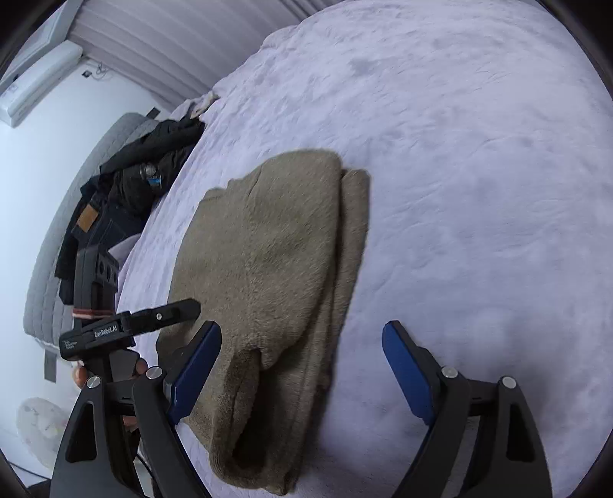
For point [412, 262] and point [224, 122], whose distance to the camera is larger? point [224, 122]
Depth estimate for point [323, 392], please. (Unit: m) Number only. 0.123
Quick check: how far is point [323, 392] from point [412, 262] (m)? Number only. 0.091
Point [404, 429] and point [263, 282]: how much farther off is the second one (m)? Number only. 0.064
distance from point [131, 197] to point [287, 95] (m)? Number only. 0.573
